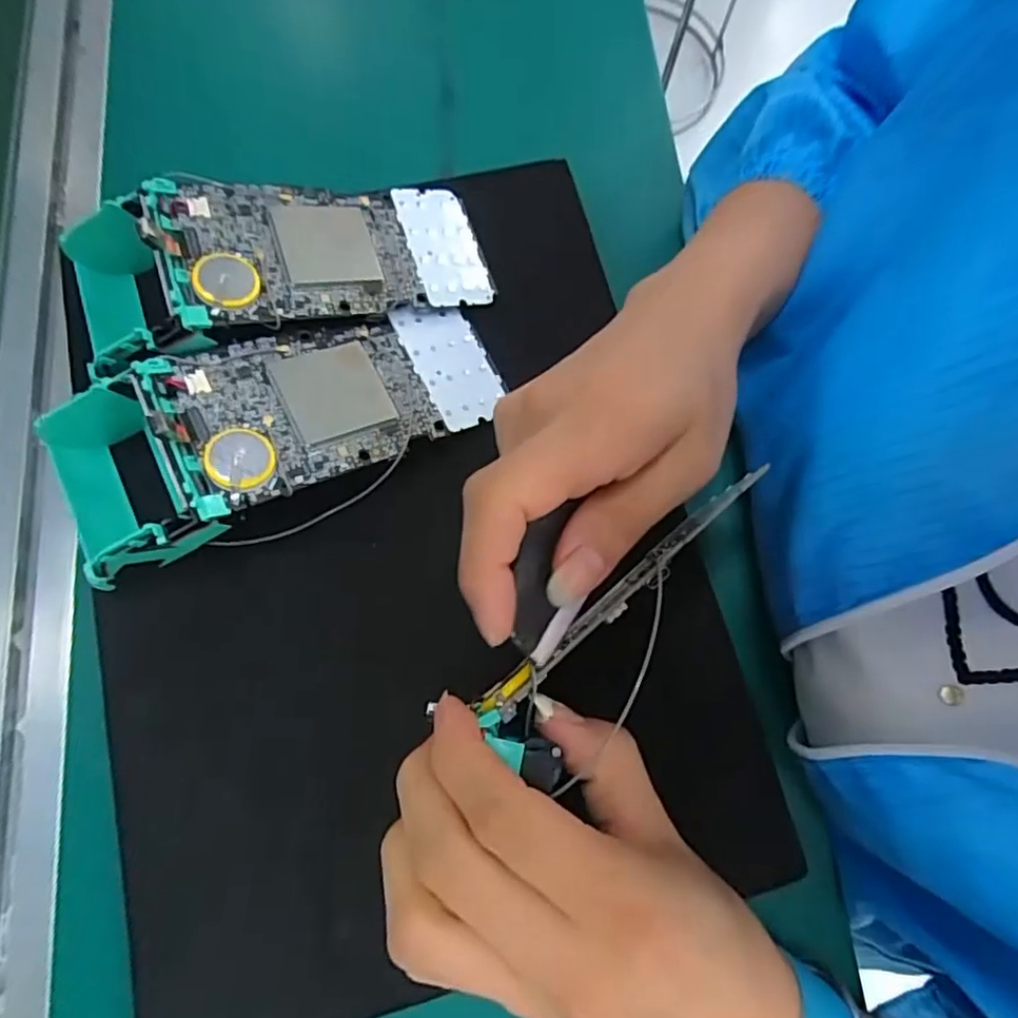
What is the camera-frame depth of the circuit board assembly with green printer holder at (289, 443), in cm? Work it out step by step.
Opposite edges: (68, 503), (469, 323)
Real size across the view ≈ 17.9 cm
Size in the image = √((469 - 68)² + (503 - 323)²) = 440 px
Focal length ≈ 650 px
Distance from the camera = focal length · real size / size in the image = 650 · 17.9 / 440 = 26.4 cm
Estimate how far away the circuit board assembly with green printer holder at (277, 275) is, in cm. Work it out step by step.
Opposite edges: (77, 267), (456, 195)
Real size across the view ≈ 17.0 cm
Size in the image = √((456 - 77)² + (267 - 195)²) = 386 px
Distance from the camera = focal length · real size / size in the image = 650 · 17.0 / 386 = 28.6 cm
